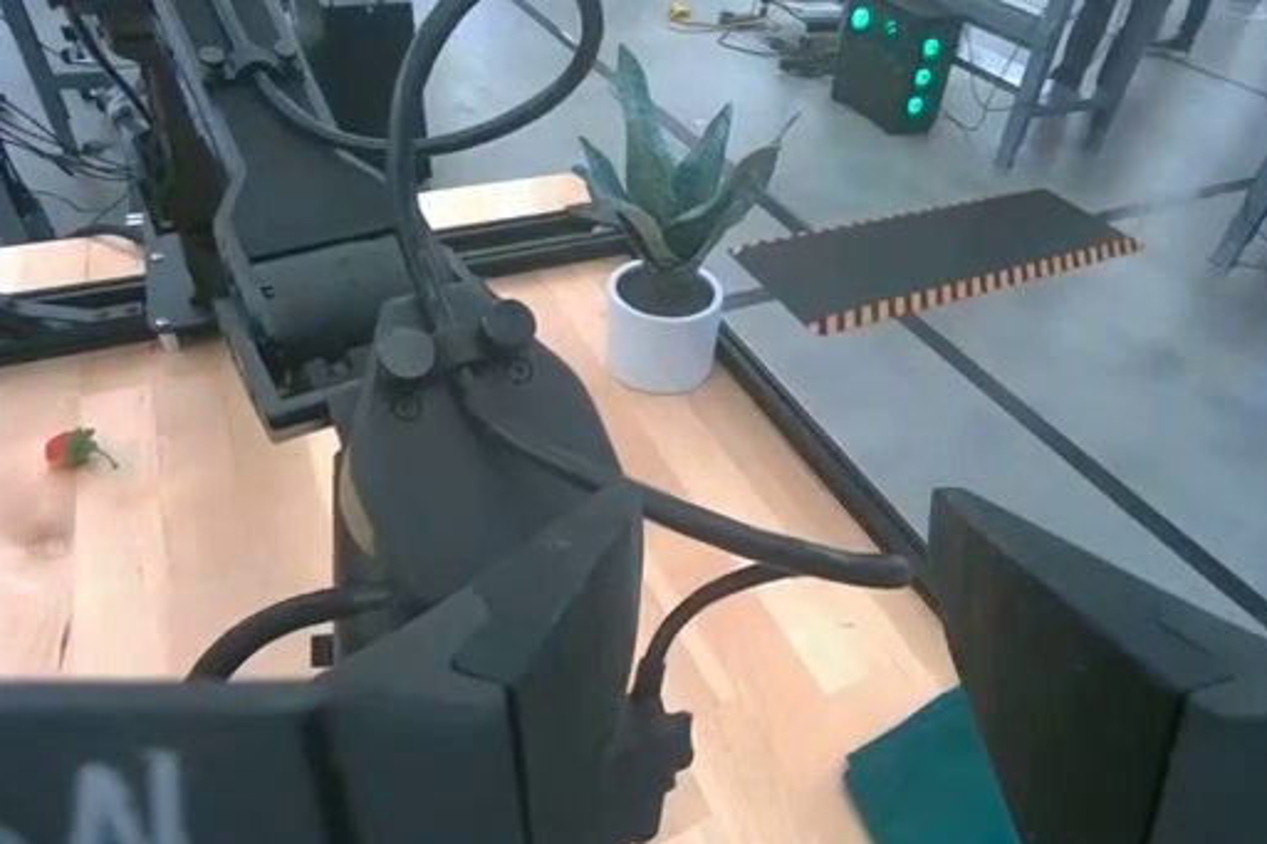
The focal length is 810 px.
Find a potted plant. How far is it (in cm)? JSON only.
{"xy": [674, 204], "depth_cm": 59.0}
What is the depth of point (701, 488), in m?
0.595
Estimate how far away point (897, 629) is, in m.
0.516
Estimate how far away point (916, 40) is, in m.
3.397
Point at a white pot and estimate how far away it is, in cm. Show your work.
Pixel: (657, 345)
Edges: (609, 326), (718, 326)
Apparent span = 718 - 609 = 109 px
Physical span ≈ 8.9 cm
Depth = focal length * physical span / apparent span = 810 * 8.9 / 109 = 66.1 cm
